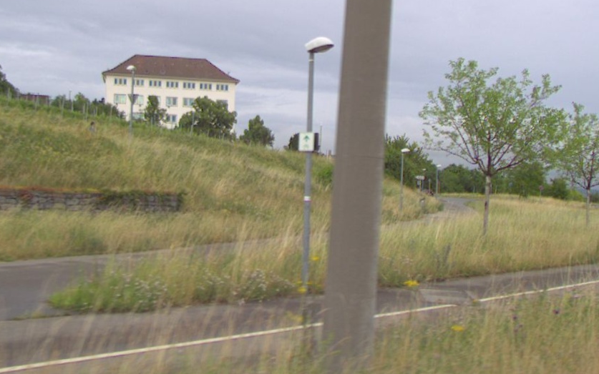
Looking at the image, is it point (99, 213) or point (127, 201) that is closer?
point (99, 213)

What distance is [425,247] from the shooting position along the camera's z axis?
1696 centimetres

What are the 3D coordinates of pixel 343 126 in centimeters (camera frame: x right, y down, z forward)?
(31, -44, 533)

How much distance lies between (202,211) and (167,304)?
44.8ft

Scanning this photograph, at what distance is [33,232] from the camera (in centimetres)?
1610

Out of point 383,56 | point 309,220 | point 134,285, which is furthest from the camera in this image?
point 309,220

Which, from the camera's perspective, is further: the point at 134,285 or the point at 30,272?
the point at 30,272

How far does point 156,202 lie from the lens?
22.2 meters

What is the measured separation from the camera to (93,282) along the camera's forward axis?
30.5 feet

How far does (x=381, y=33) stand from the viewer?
525cm

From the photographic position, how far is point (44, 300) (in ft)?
31.5

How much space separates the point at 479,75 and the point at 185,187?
31.7 ft

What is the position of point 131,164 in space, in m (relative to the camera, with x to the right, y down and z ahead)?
(-5.99, -0.77, 24.86)

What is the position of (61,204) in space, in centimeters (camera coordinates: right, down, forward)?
(-682, 50, 1989)

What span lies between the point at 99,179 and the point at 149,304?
13.9 m

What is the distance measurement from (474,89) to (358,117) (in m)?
16.3

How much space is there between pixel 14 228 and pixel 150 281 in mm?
7582

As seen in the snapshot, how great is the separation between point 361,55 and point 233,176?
85.5ft

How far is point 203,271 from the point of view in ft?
34.9

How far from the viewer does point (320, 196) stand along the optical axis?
36.6 metres

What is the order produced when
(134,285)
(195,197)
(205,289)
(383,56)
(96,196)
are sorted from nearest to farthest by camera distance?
(383,56) < (134,285) < (205,289) < (96,196) < (195,197)

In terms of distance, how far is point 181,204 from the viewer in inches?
895

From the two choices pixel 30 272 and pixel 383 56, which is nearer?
pixel 383 56
